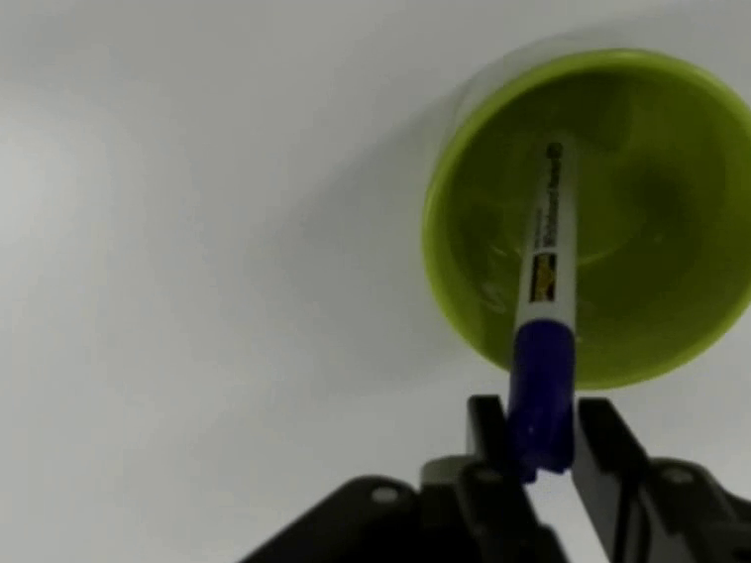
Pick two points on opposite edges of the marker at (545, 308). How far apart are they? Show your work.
Real size ≈ 1.4 cm
Opposite edges: (518, 308), (575, 309)
Size in the image = √((575 - 518)² + (309 - 308)²) = 57 px
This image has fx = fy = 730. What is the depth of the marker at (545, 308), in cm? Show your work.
Depth = focal length · real size / size in the image = 730 · 1.4 / 57 = 17.9 cm
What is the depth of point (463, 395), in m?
0.31
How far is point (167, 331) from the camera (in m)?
0.30
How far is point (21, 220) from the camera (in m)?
0.29
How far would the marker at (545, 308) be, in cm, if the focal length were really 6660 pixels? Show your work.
Depth = focal length · real size / size in the image = 6660 · 1.4 / 57 = 163.6 cm
